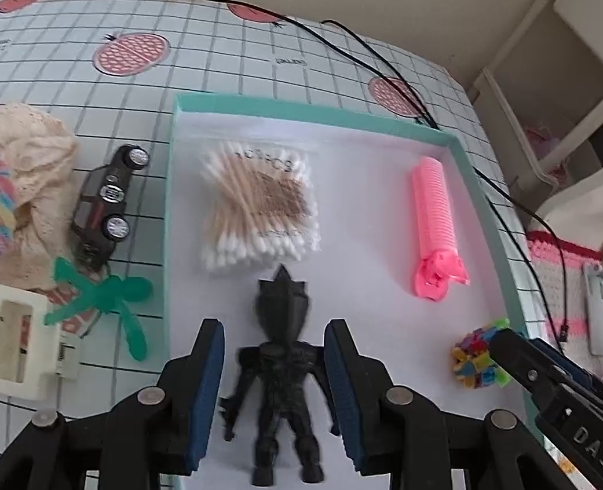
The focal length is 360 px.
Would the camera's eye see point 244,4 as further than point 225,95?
Yes

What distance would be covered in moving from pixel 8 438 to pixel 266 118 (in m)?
0.252

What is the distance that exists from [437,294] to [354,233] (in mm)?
70

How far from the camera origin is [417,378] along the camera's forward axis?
0.653 ft

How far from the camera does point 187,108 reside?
0.209m

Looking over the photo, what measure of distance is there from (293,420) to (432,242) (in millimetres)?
140

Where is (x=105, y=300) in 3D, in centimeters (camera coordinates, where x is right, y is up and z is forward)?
(-9.3, -2.7, 15.1)

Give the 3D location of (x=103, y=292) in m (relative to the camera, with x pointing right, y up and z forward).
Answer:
(-0.094, -0.023, 0.151)

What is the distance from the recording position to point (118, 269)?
6.82 inches

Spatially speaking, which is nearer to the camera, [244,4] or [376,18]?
[244,4]

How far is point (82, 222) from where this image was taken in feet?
0.470

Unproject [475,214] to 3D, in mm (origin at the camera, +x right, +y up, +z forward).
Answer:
(140, 24, 261)

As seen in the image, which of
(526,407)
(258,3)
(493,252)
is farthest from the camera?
(258,3)

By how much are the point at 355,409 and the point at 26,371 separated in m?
0.139

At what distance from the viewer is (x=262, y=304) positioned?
168 mm

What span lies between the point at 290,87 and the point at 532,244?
274mm

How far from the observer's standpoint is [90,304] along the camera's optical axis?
0.477 ft

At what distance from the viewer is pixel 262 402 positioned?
0.153 m

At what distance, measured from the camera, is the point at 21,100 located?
0.636 ft

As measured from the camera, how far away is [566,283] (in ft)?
0.928

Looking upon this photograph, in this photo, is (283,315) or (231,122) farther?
(231,122)

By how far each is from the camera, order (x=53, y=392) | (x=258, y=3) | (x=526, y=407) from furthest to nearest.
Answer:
(x=258, y=3) > (x=526, y=407) > (x=53, y=392)

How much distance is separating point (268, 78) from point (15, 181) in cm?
21.7
